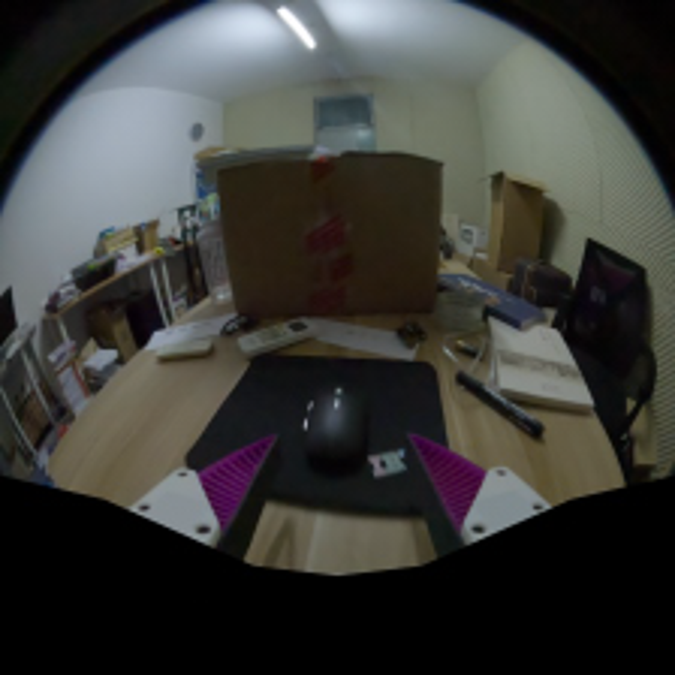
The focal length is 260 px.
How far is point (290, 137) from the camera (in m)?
3.106
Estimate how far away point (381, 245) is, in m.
0.454
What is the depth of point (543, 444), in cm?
21.0
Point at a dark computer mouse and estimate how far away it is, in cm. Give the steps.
Location: (335, 423)
Edge pixels: (305, 430), (366, 430)
Span in pixels = 366 - 305 = 61 px
Physical span: about 5.5 cm
Distance from the camera = focal length * physical span / span in pixels = 260 * 5.5 / 61 = 23.4 cm
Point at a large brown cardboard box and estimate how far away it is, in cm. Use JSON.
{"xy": [354, 233], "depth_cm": 44.2}
